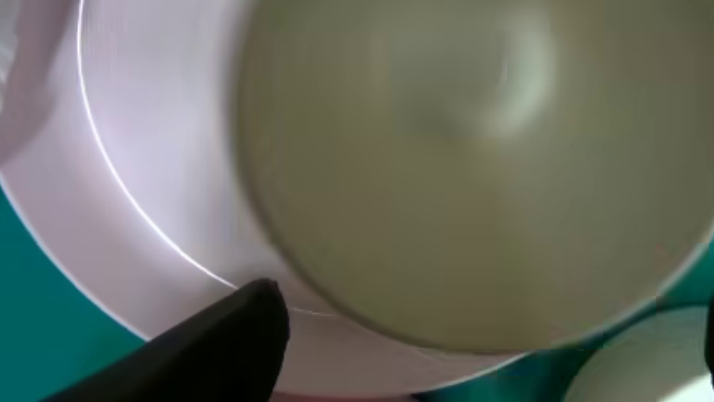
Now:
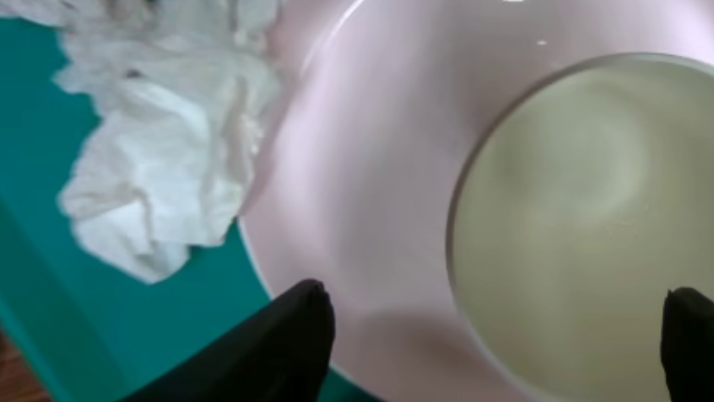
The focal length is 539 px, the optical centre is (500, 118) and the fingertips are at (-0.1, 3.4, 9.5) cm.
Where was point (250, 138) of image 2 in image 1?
out of view
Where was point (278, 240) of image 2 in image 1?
[72, 199]
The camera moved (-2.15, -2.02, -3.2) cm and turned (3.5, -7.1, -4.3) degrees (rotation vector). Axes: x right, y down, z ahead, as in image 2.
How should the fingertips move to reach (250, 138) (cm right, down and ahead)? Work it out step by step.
Same point in image 1: out of view, so can't triangulate
Depth: about 17.2 cm
Right of the camera = (x - centre x) * depth / focal length = (250 - 500) * 17.2 / 539 = -8.0 cm
Down from the camera = (y - centre y) * depth / focal length = (138 - 118) * 17.2 / 539 = 0.6 cm
Offset = (right, down, depth) - fingertips = (-8.0, 0.6, 17.2) - (-0.1, 3.4, 9.5) = (-7.9, -2.8, 7.7) cm
If I closed now, would that point be between the fingertips? no
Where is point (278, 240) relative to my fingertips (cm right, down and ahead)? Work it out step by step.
Same point in image 1: (72, 199)
Lens distortion: small
Without the rotation = (72, 199) rotated by (-3.5, 7.1, 4.3) degrees = (163, 197)
Shift in x = 163 - 278 = -115 px
Pixels from centre = 163 - 500 = -337 px
Depth = (focal length * move right - pixels from centre * move ahead) / shift = (539 * (-2.15) - (-337) * (-3.2)) / (-115) = (-1158.85 - 1078.4) / (-115) = -2237.25 / (-115) = 19.5 cm
Right of the camera = (x - centre x) * depth / focal length = (278 - 500) * 19.5 / 539 = -8.0 cm
Down from the camera = (y - centre y) * depth / focal length = (240 - 118) * 19.5 / 539 = 4.4 cm
Offset = (right, down, depth) - fingertips = (-8.0, 4.4, 19.5) - (-0.1, 3.4, 9.5) = (-7.9, 1.0, 10.0) cm
If I closed now, would that point be between the fingertips? no
